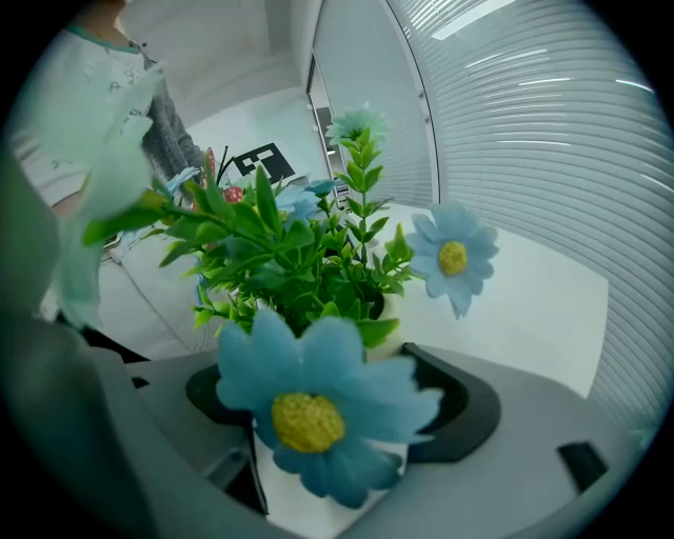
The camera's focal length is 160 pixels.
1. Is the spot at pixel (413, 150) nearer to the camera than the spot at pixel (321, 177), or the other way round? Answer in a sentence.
Out of the spot at pixel (321, 177) and the spot at pixel (413, 150), closest to the camera is the spot at pixel (413, 150).
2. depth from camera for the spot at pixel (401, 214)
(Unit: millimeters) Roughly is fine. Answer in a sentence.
The camera is separated from the spot at pixel (401, 214) by 524 millimeters.
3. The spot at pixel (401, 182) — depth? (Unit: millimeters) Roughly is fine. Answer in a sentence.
The distance from the camera to the spot at pixel (401, 182) is 729 millimeters.
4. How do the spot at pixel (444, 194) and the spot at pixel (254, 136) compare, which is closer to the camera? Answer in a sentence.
In this photo, of the spot at pixel (444, 194) and the spot at pixel (254, 136), the one closer to the camera is the spot at pixel (444, 194).
